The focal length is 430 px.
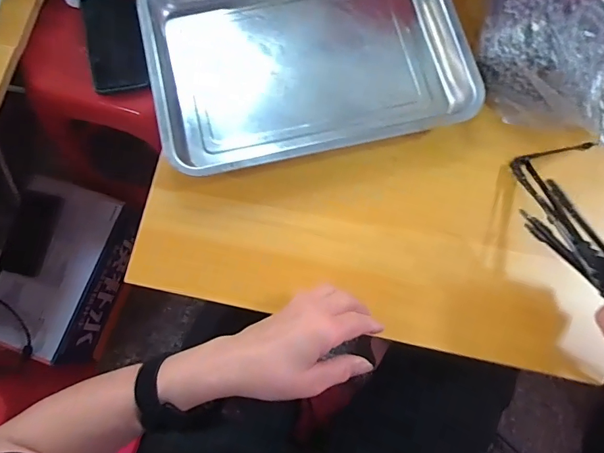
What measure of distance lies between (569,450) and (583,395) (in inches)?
4.57

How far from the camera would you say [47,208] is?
78.8 cm

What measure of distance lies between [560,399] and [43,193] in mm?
1147

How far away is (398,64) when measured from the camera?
1.695 feet

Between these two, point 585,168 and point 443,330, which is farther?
point 585,168

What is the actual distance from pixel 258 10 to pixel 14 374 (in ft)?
2.356

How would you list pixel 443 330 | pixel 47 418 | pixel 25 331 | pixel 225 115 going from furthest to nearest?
pixel 25 331 → pixel 225 115 → pixel 443 330 → pixel 47 418

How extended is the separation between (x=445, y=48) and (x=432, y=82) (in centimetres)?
4.0

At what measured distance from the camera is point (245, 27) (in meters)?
0.528

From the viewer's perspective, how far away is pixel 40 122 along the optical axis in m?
0.722

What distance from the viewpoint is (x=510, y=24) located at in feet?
1.563

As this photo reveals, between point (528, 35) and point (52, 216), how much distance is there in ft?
2.628

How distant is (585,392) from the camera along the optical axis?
3.053 ft

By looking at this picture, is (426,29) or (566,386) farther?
(566,386)

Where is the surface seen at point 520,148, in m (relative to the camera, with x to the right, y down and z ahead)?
(0.240, -0.085, 0.499)

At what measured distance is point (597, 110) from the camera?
44.8 cm

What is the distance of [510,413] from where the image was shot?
3.062ft

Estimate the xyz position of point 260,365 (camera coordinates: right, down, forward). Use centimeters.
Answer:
(-3.3, 10.7, 32.3)

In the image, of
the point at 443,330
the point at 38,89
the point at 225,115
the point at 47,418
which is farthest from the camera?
the point at 38,89

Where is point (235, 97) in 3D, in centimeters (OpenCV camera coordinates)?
(-7.9, -15.0, 50.2)

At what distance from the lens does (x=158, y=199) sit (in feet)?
1.453

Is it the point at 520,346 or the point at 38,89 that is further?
the point at 38,89

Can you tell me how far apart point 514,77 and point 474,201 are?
0.465 ft
